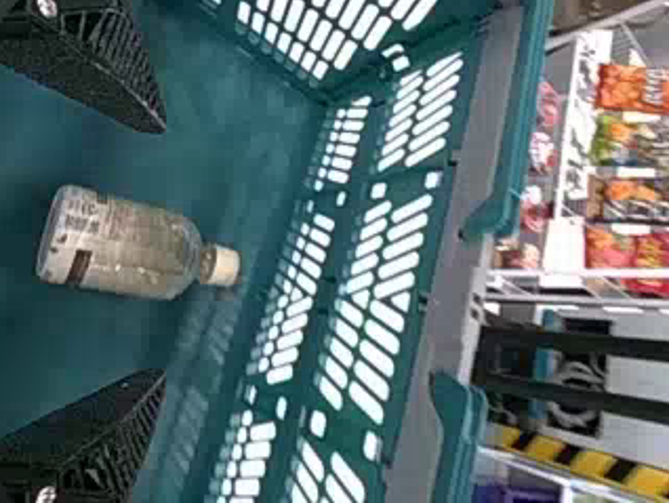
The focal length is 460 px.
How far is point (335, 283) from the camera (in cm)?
33.9
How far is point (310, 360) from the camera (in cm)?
32.6
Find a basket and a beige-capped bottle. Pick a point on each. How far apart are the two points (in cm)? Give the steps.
Basket: pixel (13, 346), depth ~ 30.6 cm
Beige-capped bottle: pixel (123, 245), depth ~ 29.3 cm
Gap across the image ~ 10.7 cm
Depth gap = 30.6 - 29.3 = 1.3 cm
Distance = sqrt(gap across the image**2 + depth gap**2) = sqrt(10.7**2 + 1.3**2) = 10.8 cm
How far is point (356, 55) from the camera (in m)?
0.40
